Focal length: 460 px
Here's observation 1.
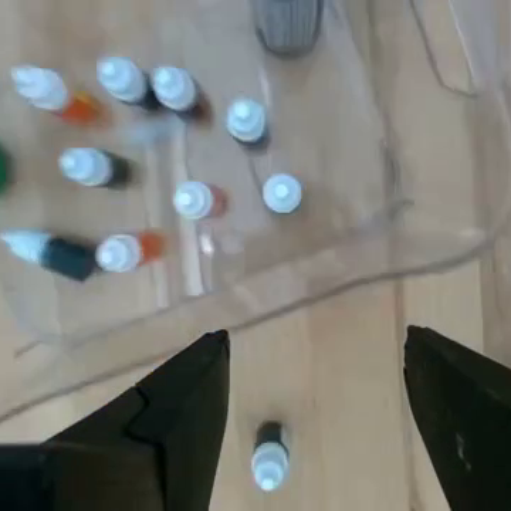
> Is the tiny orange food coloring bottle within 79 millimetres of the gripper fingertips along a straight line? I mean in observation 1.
No
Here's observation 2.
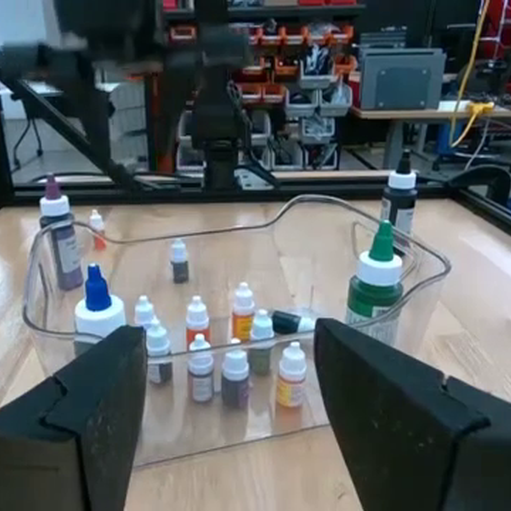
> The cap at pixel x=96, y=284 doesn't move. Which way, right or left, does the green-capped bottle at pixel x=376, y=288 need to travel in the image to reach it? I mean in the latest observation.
left
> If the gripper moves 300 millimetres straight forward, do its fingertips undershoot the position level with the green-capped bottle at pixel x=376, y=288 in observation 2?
No
